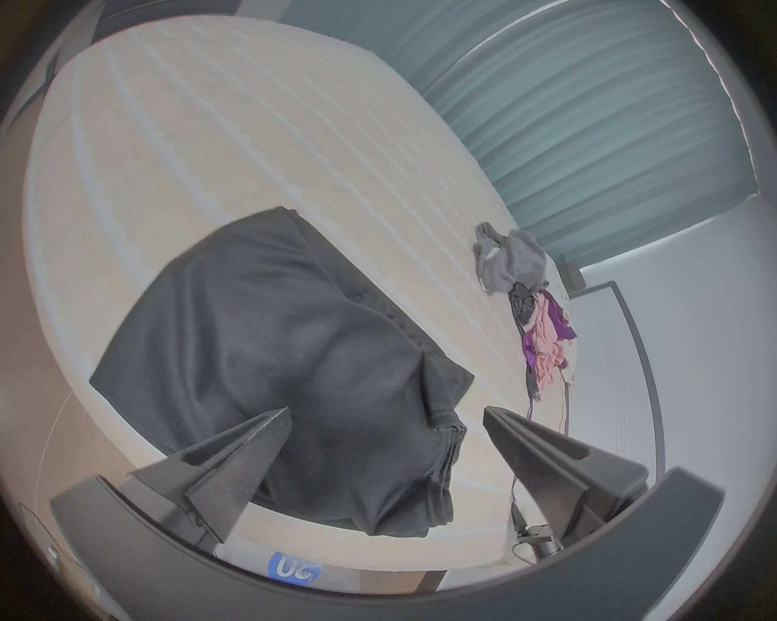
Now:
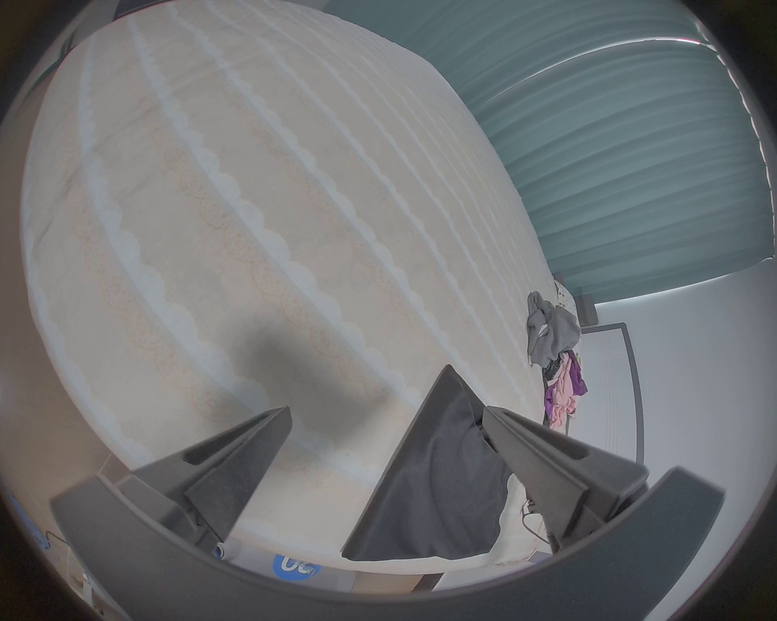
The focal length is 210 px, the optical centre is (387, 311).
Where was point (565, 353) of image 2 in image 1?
[538, 292]
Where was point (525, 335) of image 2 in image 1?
[471, 258]
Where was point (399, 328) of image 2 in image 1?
[225, 168]
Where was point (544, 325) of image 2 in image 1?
[495, 248]
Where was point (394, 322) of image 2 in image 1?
[221, 164]
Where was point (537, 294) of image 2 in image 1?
[486, 224]
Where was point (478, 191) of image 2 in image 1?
[392, 123]
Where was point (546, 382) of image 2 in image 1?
[522, 327]
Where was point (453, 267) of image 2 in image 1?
[322, 148]
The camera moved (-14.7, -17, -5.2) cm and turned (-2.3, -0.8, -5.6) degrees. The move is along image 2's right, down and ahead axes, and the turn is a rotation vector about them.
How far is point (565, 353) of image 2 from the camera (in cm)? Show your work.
Match in image 1: (538, 292)
Lens distortion: too large to triangulate
Depth by eye: about 56.9 cm
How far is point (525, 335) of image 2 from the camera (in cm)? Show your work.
Match in image 1: (471, 258)
Lens distortion: too large to triangulate
Depth by eye: about 44.9 cm
